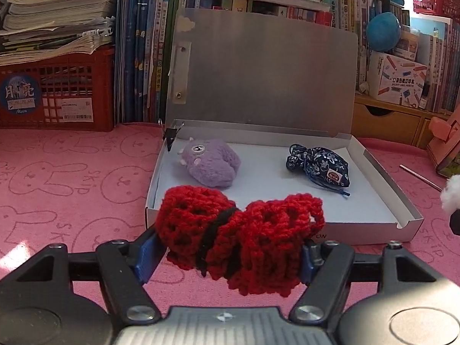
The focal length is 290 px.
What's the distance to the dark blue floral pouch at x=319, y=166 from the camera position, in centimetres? It's about 36.2 centimetres away.
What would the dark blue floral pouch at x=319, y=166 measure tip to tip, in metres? Estimated 0.088 metres.
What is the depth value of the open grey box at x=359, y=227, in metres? 0.251 metres, roughly.
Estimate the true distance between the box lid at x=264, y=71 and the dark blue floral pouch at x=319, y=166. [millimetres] Around 180 millimetres, point to point.
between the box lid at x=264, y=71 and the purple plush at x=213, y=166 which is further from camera The box lid is more distant.
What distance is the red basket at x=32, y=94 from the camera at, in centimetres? The camera is 40.4 centimetres from the red basket at x=32, y=94.
